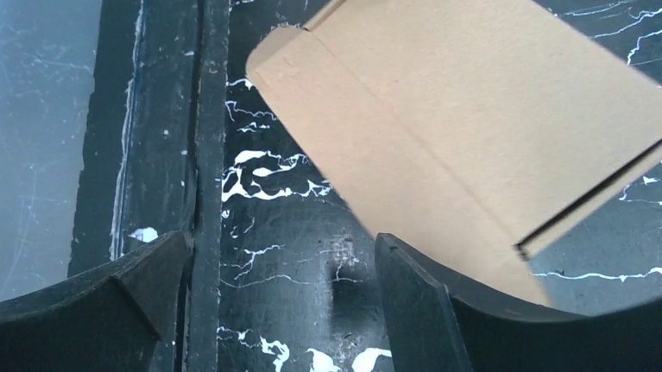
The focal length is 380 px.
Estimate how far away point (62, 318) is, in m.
0.073
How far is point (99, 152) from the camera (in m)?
0.349
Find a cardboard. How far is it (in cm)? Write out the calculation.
Pixel: (475, 123)
Opposite edges: (309, 22), (592, 211)
Size in the image = sqrt((592 - 309)^2 + (211 - 22)^2) = 340 px
Real size: about 18.7 cm
Distance from the camera = focal length * real size / size in the image = 380 * 18.7 / 340 = 20.9 cm
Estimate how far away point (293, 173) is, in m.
0.275
